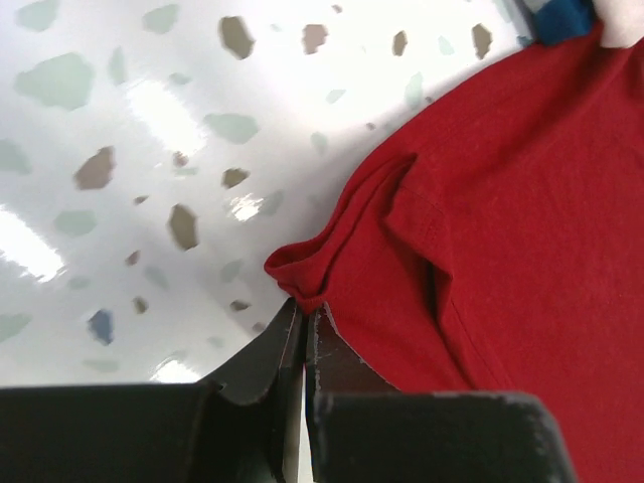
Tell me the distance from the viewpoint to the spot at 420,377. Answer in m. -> 0.226 meters from the camera.
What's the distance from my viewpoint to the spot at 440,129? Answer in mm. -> The depth is 218 millimeters.
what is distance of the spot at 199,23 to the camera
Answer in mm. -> That's 175 millimeters.
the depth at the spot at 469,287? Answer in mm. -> It's 240 millimeters away.
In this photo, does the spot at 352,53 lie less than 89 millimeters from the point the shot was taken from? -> No
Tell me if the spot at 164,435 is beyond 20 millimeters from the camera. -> Yes
